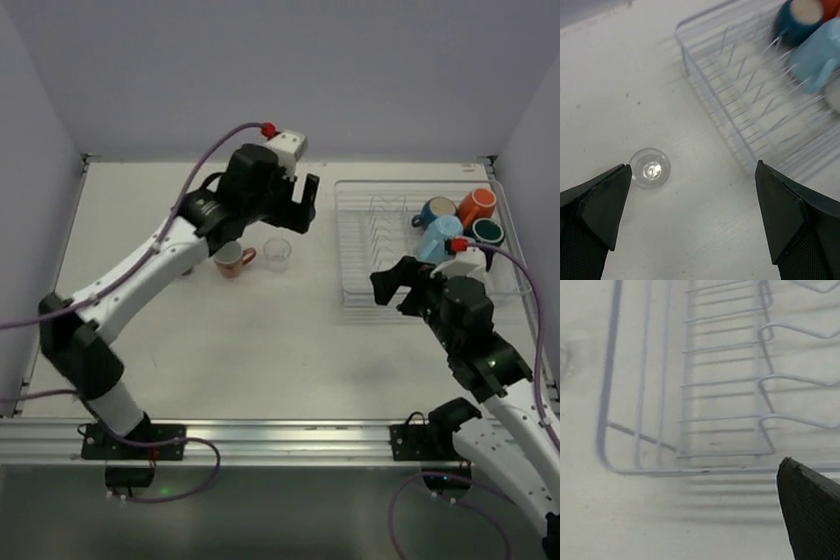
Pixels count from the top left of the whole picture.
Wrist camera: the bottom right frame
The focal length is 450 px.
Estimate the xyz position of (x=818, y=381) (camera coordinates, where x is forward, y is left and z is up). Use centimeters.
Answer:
(33.8, -8.7, 2.9)

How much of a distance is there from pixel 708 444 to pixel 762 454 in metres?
0.044

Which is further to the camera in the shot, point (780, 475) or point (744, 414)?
point (744, 414)

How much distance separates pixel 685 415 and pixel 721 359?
0.186ft

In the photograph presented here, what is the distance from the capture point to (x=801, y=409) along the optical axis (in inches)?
13.73

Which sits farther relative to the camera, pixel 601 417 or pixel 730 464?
pixel 730 464

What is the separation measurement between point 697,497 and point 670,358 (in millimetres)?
127

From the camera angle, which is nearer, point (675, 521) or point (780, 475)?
point (780, 475)

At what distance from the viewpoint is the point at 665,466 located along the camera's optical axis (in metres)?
0.376

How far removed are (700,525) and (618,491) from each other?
79 millimetres

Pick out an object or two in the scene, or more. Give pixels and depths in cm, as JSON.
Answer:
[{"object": "dish rack", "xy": [769, 332], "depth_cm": 37.7}]

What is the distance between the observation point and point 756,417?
0.360 metres

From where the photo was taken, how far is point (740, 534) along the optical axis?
34.0cm

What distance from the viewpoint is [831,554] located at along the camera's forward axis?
11.0cm

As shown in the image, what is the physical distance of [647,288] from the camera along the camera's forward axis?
1.395 feet

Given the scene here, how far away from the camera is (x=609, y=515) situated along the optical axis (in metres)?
0.380

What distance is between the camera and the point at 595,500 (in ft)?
1.273

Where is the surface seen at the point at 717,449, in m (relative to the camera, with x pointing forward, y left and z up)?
(0.364, -0.013, -0.024)
